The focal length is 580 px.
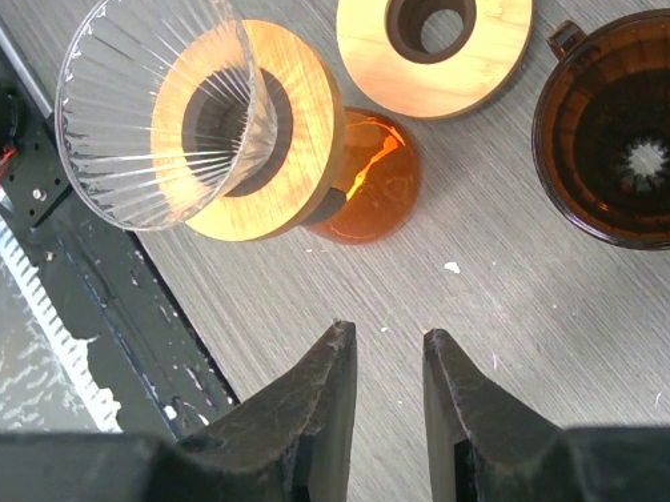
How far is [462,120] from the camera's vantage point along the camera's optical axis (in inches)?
14.33

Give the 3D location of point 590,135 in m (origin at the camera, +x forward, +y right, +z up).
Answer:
(0.294, 0.136, 0.062)

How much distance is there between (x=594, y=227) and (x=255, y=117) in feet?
0.509

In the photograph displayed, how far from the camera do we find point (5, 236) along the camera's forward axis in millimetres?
555

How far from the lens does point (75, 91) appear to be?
0.815ft

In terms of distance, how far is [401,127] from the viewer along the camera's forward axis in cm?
38.0

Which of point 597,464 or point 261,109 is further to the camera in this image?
point 261,109

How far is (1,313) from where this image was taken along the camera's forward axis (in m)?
0.556

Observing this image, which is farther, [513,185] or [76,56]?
[513,185]

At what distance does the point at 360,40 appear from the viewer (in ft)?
1.188

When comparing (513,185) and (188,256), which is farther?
(188,256)

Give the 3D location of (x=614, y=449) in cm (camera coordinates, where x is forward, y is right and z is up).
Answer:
(3.2, 1.7, -1.2)

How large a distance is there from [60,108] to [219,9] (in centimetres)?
8.0

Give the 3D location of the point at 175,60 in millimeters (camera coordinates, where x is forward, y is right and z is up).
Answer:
(260, -68, 82)

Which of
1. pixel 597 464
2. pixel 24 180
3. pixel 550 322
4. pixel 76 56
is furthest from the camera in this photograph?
pixel 24 180

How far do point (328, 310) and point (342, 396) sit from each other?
11.61 inches

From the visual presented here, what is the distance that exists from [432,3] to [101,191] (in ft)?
0.768

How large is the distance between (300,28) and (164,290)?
0.743ft

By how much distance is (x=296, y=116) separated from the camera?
0.253m

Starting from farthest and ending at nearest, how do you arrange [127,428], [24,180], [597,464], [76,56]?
[24,180], [127,428], [76,56], [597,464]

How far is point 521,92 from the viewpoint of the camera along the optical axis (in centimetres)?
34.7

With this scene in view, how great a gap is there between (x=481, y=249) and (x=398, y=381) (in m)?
0.104

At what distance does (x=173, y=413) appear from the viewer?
1.525ft
